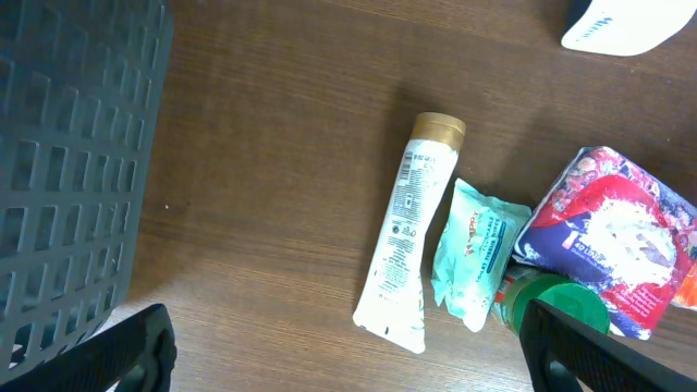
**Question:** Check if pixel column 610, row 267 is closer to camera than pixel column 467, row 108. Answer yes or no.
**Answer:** Yes.

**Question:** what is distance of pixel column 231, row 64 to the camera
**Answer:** Around 361 millimeters.

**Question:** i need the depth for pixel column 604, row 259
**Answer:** Around 299 millimeters.

